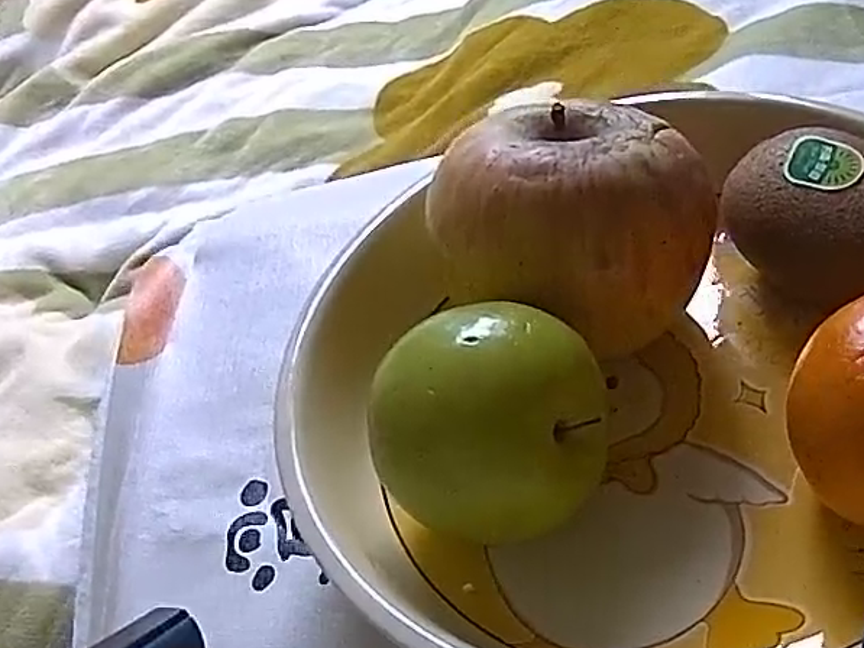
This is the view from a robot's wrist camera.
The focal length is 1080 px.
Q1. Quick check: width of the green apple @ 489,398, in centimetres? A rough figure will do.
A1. 5 centimetres

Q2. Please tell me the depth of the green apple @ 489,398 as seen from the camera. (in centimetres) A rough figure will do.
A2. 23 centimetres

